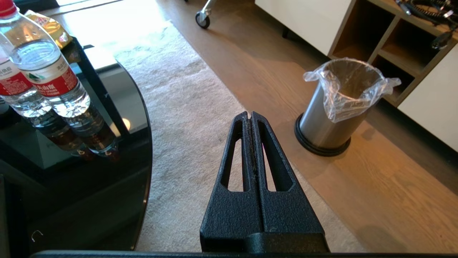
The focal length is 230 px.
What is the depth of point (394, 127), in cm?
101.7
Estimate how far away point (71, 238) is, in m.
0.328
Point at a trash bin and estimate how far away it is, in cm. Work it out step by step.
Location: (353, 85)
Opposite edges: (299, 141), (365, 62)
Size in the image = √((365 − 299)² + (141 − 62)²) = 103 px
Real size ≈ 36.6 cm
Distance = focal length × real size ÷ size in the image = 230 × 36.6 ÷ 103 = 81.7 cm
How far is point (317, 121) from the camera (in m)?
0.854
